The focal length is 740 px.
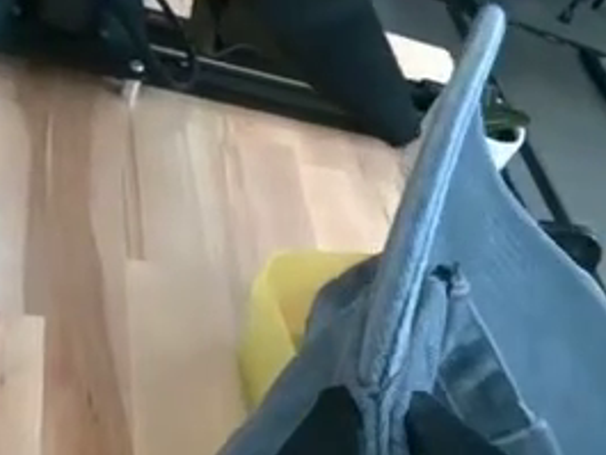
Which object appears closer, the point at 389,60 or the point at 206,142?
the point at 389,60

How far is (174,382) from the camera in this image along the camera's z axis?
396mm

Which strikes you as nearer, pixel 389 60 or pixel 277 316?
pixel 389 60

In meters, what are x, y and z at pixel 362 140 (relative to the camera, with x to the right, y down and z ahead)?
(0.051, -0.073, 0.638)

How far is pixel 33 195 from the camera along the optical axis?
0.45 m

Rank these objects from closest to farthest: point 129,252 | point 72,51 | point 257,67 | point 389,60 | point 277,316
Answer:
point 389,60 < point 277,316 < point 129,252 < point 72,51 < point 257,67

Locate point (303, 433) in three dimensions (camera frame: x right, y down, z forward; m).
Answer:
(0.000, 0.024, 0.085)

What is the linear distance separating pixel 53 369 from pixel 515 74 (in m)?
2.93

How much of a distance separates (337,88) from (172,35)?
0.39 meters

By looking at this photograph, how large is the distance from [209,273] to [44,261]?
0.10 meters

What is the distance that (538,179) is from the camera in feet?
8.31

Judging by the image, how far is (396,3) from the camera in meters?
3.04

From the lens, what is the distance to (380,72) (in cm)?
25.1

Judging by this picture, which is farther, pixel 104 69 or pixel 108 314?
pixel 104 69

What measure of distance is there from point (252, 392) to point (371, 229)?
197mm

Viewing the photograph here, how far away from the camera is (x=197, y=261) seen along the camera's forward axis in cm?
46.5

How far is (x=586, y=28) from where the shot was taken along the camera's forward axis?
3.70 metres

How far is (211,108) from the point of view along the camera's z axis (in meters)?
0.58

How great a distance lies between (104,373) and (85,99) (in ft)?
0.73

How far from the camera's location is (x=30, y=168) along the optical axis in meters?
0.46

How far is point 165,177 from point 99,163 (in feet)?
0.14

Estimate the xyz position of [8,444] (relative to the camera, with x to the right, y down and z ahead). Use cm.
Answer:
(-13.7, 10.1, 33.8)

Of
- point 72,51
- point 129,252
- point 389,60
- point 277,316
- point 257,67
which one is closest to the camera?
point 389,60
